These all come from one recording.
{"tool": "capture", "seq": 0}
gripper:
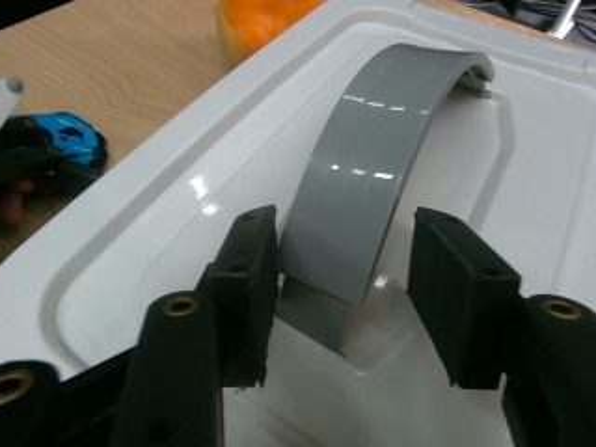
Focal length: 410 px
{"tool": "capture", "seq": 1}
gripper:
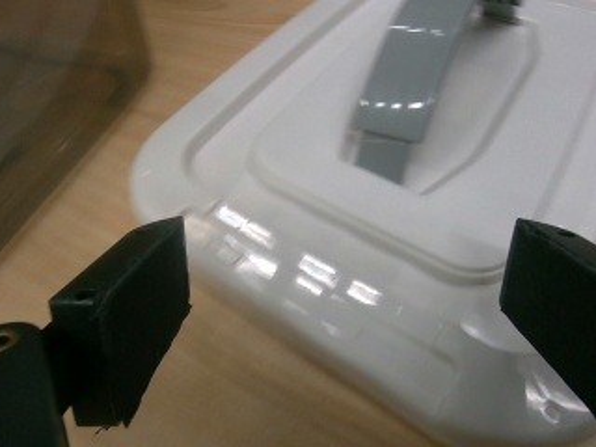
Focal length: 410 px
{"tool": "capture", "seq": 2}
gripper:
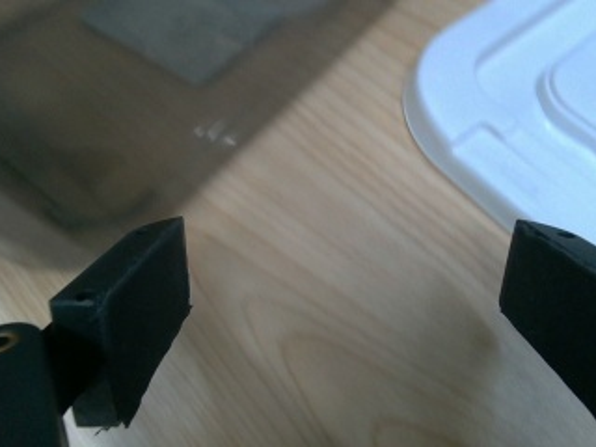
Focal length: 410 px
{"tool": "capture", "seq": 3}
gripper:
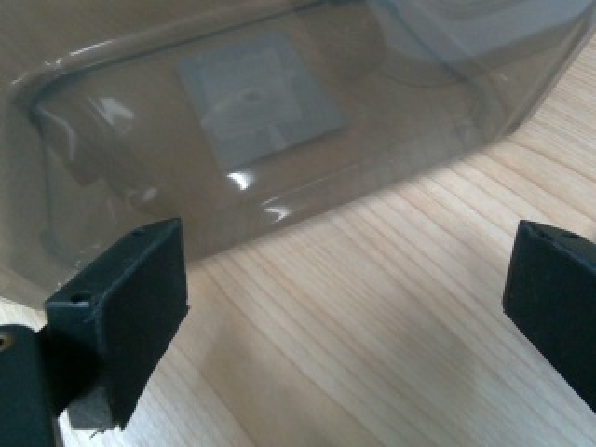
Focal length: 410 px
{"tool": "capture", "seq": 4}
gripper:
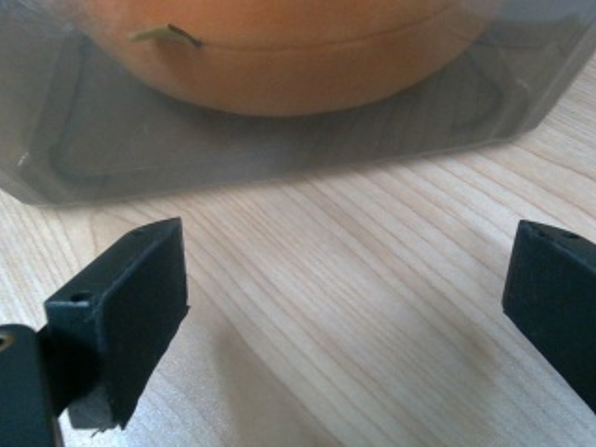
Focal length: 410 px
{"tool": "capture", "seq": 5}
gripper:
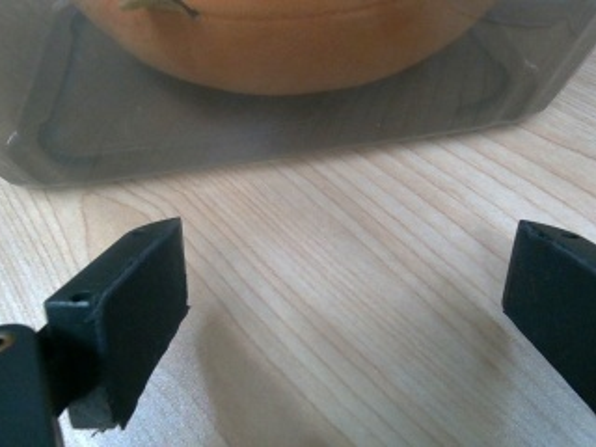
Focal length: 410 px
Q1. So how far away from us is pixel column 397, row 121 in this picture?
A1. 12.8 centimeters

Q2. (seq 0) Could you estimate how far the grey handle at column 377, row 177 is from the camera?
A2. 11.2 centimeters

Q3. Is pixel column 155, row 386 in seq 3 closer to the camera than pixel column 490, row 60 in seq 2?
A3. Yes

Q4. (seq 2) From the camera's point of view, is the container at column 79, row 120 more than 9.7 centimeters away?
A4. Yes

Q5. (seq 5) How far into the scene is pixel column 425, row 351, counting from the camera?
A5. 10.1 centimeters

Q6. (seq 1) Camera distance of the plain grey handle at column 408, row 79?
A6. 13.5 centimeters

